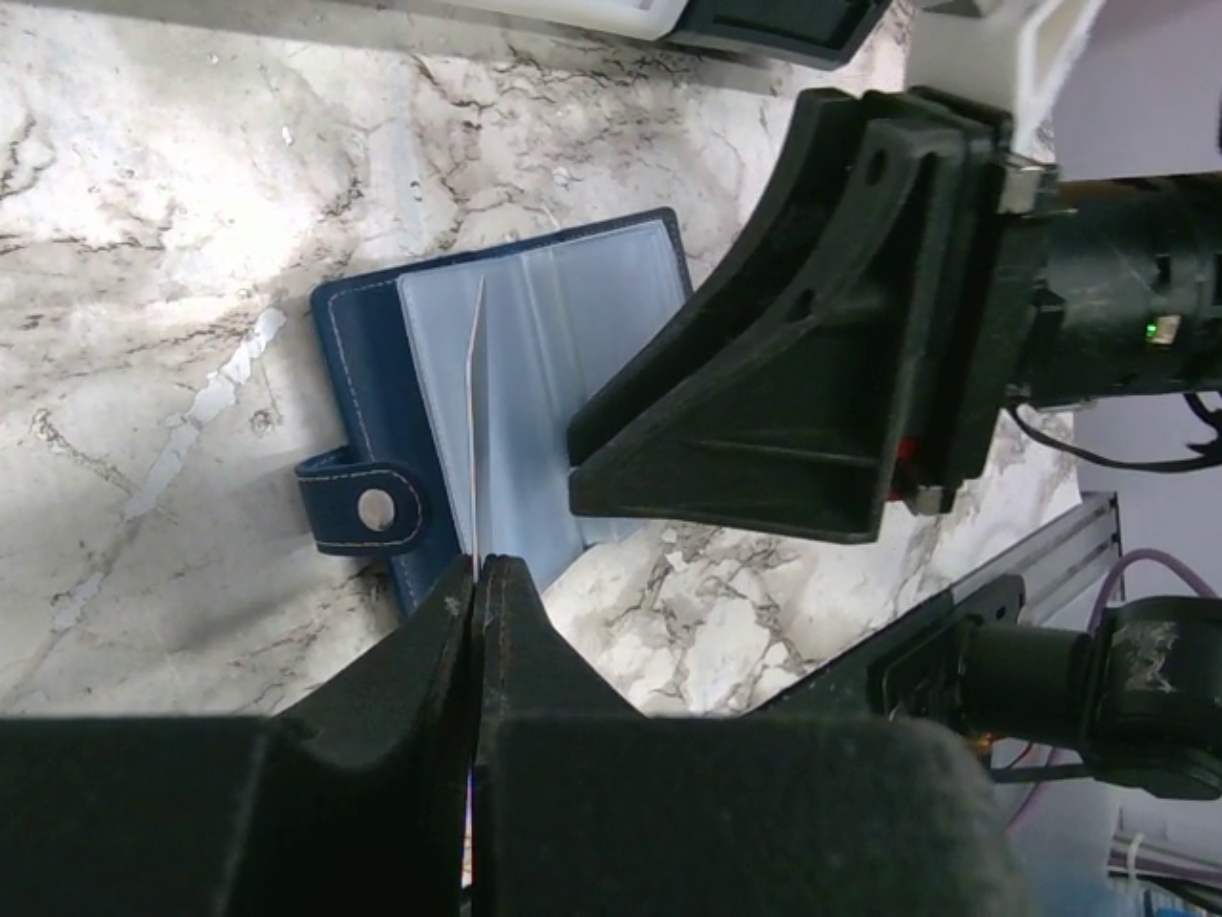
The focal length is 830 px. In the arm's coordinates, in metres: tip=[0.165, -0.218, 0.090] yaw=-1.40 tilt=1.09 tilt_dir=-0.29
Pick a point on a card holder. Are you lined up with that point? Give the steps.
Card holder: pixel (589, 285)
Going straight down, the gripper lands at: (278, 552)
Error right in the picture ~ 0.095 m
Error up in the picture ~ 0.082 m
Picture right, in the arm's axes = (cos(yaw), sin(yaw)) = (cos(-1.40), sin(-1.40)) = (0.170, -0.985)
Picture up, in the arm's axes = (-sin(yaw), cos(yaw)) = (0.985, 0.170)
Move = error right * picture right + error up * picture up = 0.095 * (0.170, -0.985) + 0.082 * (0.985, 0.170) = (0.097, -0.080) m
New position = tip + move = (0.165, -0.218) + (0.097, -0.080) = (0.262, -0.298) m
Length of the move = sqrt(0.097**2 + (-0.080)**2) = 0.126 m
Lined up (within 0.02 m)? 0.126 >= 0.02, so no
